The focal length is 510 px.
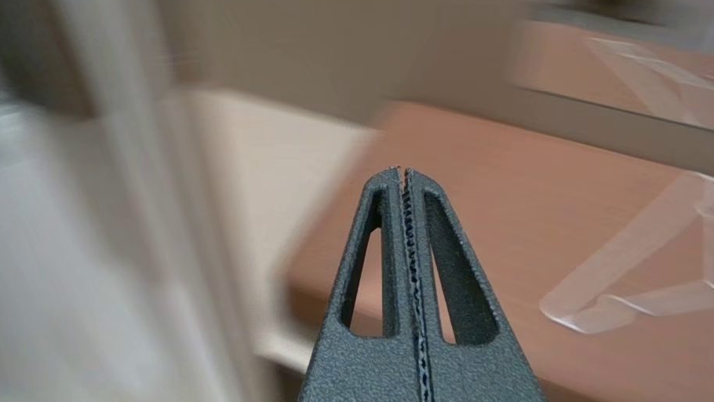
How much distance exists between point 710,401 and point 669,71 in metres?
0.47

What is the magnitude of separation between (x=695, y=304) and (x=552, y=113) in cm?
35.1

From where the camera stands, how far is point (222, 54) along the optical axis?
3.299 feet

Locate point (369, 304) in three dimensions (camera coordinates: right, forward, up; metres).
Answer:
(0.015, 0.610, -0.126)

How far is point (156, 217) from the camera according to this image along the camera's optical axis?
0.35 m

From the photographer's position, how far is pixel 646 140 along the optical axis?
2.519 feet

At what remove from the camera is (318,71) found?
3.060 ft

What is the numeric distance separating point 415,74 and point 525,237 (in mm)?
352

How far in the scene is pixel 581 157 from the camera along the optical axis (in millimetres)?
749

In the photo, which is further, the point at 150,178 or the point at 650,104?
the point at 650,104

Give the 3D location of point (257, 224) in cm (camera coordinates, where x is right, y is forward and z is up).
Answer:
(-15.5, 78.7, -3.8)

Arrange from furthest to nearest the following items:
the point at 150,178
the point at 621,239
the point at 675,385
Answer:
the point at 621,239 → the point at 675,385 → the point at 150,178

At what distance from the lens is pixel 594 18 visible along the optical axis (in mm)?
738

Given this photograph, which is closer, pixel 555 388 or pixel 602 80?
pixel 555 388

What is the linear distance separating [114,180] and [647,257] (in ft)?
1.96

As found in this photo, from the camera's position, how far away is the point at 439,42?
0.79 meters

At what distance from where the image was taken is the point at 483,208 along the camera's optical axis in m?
0.68

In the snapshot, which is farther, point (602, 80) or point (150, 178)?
point (602, 80)

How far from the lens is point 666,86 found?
75.0 centimetres

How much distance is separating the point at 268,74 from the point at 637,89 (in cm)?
64.0

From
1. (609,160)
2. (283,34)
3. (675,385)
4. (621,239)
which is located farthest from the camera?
(283,34)

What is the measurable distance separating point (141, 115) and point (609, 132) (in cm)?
71.4

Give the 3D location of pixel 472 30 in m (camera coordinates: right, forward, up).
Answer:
(0.173, 0.762, 0.255)
